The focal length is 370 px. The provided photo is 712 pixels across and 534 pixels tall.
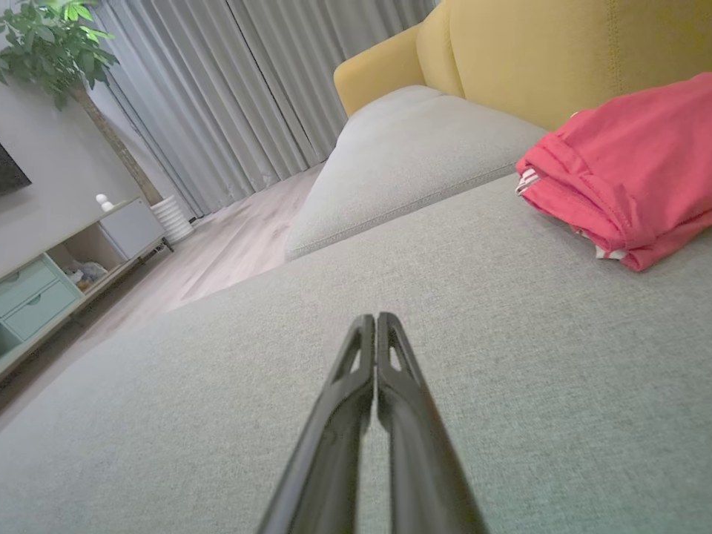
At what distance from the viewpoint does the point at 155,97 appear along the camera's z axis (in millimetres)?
3572

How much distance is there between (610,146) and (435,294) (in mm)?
162

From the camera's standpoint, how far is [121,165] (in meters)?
3.289

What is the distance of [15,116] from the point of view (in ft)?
8.360

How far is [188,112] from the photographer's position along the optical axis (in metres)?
3.621

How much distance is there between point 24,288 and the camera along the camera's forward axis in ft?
6.208

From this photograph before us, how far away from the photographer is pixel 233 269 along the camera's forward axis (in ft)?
6.358

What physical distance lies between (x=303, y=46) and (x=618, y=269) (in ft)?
12.125

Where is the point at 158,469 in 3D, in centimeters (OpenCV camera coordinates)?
(-13.8, 14.2, 24.8)

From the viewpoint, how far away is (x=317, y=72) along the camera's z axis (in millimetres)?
3403

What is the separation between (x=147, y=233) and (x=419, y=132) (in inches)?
102.65

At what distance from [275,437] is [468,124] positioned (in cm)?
77.6

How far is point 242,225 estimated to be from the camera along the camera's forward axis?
2.767 meters

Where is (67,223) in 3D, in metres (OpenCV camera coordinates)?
(-2.013, -0.301, 2.626)

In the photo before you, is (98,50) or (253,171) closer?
(98,50)

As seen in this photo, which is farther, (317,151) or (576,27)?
(317,151)

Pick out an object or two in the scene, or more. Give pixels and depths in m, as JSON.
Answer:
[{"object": "plant", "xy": [53, 45], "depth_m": 2.614}, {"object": "garment", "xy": [674, 159], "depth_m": 0.224}, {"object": "TV stand", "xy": [7, 296], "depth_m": 1.802}]

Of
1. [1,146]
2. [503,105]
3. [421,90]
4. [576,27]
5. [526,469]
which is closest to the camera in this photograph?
[526,469]
